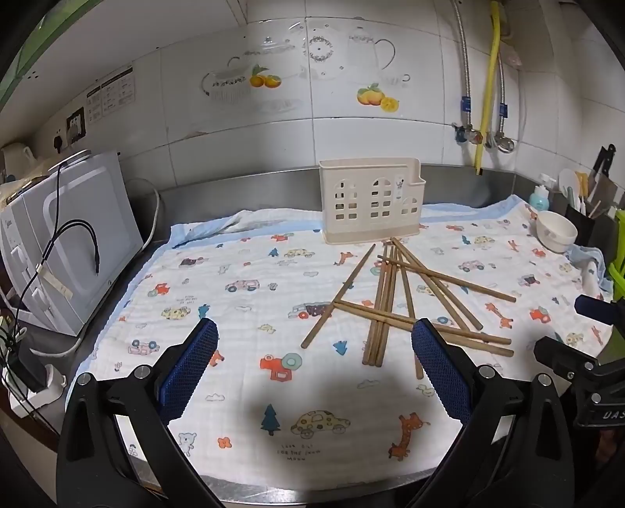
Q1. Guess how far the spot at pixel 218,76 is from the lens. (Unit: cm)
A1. Roughly 37.4 centimeters.

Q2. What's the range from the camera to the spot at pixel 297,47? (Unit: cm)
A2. Roughly 36.3 centimeters.

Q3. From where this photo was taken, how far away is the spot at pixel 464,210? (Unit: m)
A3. Roughly 0.549 meters.

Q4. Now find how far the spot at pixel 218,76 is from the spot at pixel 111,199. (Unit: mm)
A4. Roughly 334 millimeters.

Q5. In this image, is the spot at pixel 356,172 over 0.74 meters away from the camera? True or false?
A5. False.

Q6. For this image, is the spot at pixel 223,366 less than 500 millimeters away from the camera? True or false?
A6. True.

